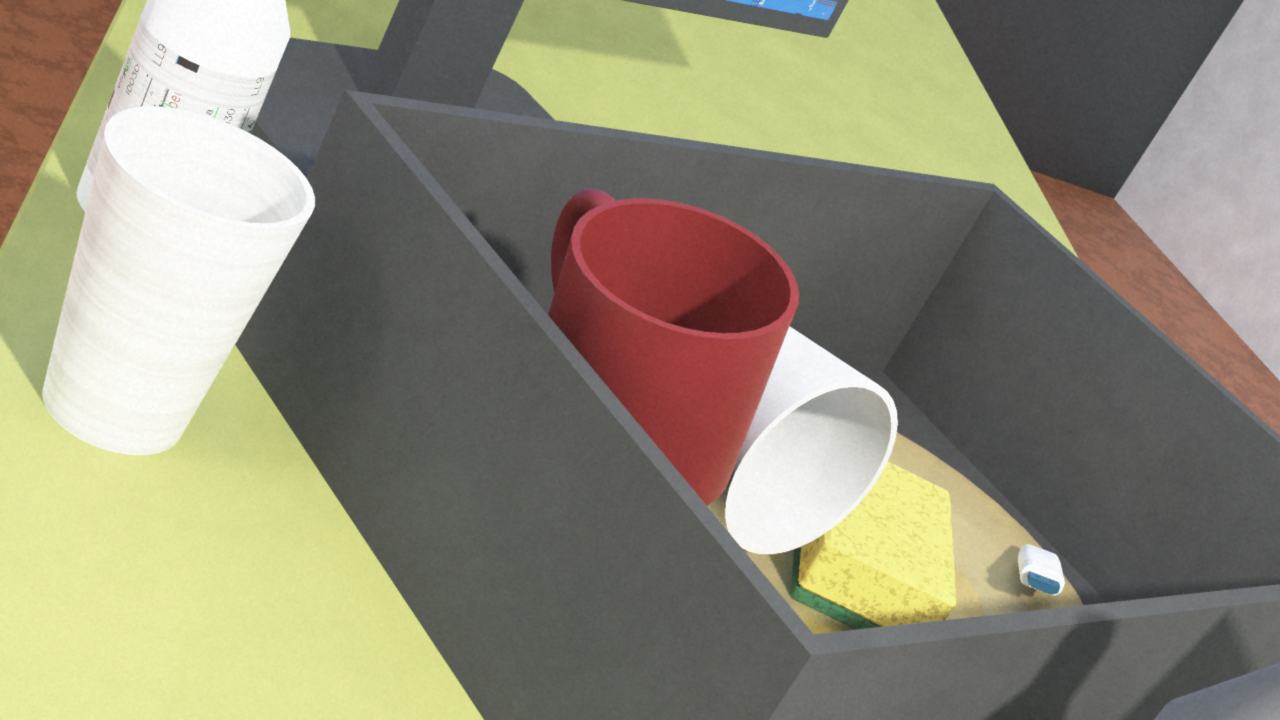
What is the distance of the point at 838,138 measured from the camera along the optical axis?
1338mm

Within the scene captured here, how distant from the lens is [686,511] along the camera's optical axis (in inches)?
22.85

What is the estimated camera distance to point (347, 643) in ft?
2.131

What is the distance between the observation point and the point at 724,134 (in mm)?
1239

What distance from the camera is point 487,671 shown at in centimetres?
64.8

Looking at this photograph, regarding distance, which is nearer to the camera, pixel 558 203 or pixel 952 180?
pixel 558 203

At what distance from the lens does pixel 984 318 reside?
984mm

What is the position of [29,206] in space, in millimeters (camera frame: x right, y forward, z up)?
(-249, 787, 63)

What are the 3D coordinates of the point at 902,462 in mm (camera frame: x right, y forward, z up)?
(126, 922, -49)

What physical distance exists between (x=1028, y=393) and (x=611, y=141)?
28.2 centimetres

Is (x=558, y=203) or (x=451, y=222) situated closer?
(x=451, y=222)

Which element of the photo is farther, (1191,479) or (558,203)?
(1191,479)

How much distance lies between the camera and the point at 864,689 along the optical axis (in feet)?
1.887

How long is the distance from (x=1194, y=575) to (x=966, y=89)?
77.8 cm

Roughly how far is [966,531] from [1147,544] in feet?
0.293

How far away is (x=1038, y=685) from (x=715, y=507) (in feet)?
0.506

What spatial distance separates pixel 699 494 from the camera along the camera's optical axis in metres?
0.680
